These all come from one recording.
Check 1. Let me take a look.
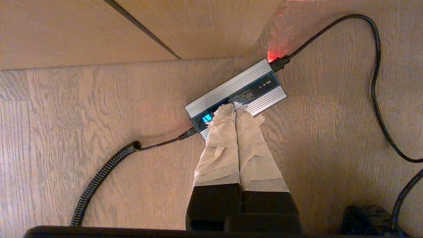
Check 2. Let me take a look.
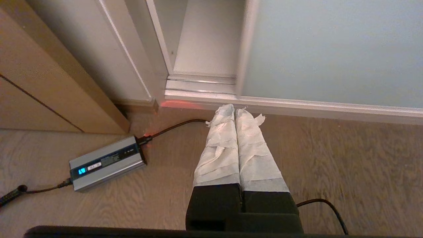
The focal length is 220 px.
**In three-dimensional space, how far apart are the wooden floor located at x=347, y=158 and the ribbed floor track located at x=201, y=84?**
Roughly 566 mm

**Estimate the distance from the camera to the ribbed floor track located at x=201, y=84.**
Roughly 776 mm

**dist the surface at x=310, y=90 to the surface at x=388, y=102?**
Roughly 270 mm

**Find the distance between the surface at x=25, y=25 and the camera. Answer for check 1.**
Roughly 247 mm

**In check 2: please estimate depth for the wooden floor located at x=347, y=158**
Roughly 728 mm

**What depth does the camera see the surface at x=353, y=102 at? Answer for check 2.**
Roughly 725 mm

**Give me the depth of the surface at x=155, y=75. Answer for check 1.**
Roughly 541 mm

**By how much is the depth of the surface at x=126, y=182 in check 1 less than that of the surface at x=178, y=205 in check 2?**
89 mm

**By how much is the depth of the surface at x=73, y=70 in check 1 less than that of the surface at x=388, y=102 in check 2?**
158 mm

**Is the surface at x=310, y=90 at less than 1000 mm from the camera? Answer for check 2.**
Yes

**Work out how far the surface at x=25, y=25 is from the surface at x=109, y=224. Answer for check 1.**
Roughly 537 mm

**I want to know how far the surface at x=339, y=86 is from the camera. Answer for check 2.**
Roughly 650 mm

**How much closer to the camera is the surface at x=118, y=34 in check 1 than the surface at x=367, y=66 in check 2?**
268 mm

